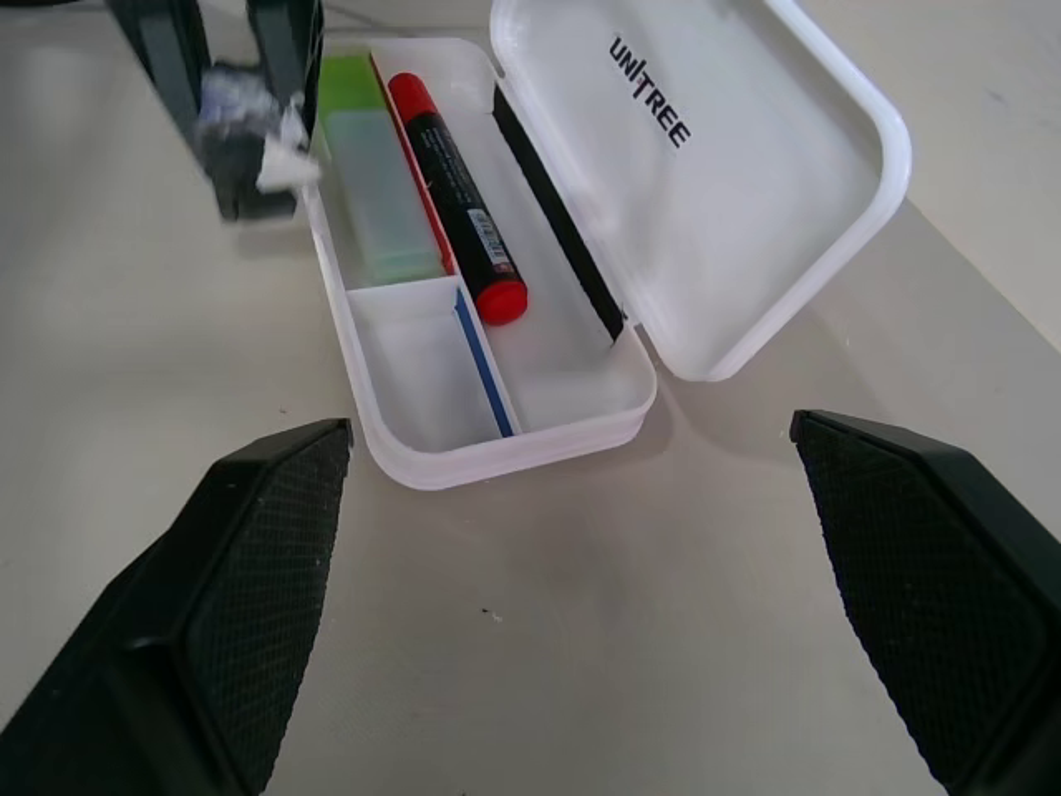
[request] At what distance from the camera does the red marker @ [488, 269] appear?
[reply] Around 0.212 m.
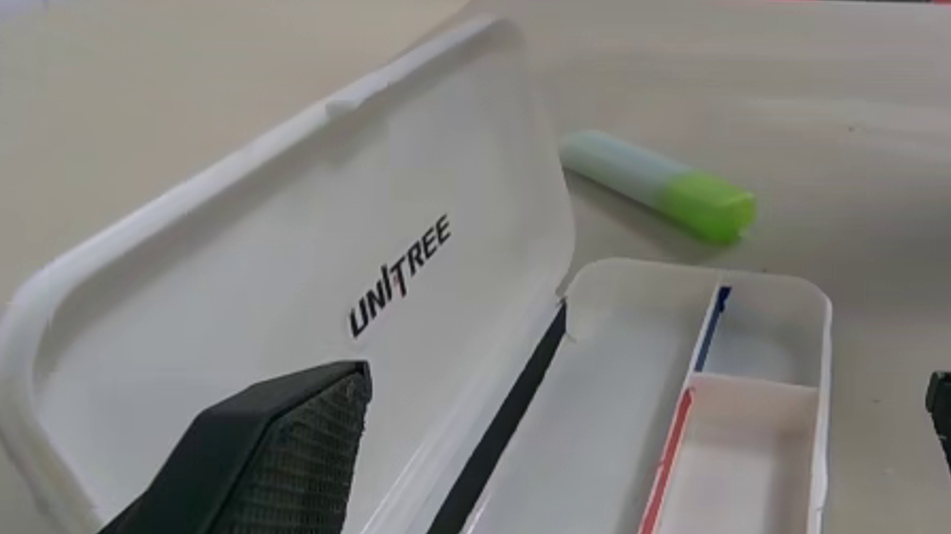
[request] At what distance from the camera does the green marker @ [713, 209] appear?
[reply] Around 0.333 m.
